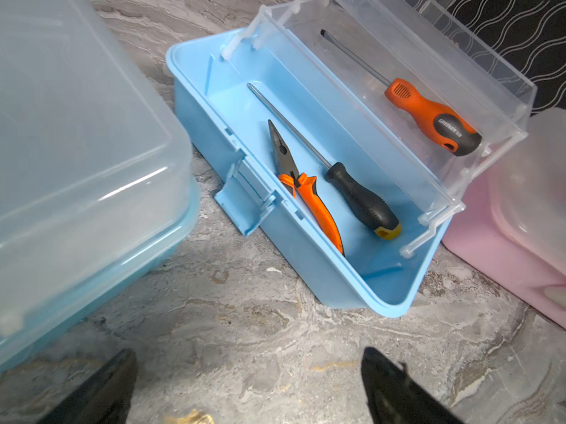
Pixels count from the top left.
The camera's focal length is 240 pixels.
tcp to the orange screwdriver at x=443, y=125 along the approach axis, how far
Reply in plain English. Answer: The gripper's remaining advance to be level with the orange screwdriver at x=443, y=125 is 15.9 centimetres.
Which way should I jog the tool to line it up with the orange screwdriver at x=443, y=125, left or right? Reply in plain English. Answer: Compared with the jaws, the orange screwdriver at x=443, y=125 is off to the right.
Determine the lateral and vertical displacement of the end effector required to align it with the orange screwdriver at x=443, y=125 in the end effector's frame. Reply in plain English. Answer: The alignment correction needed for the orange screwdriver at x=443, y=125 in gripper coordinates is 17.5 centimetres to the right and 4.7 centimetres up.
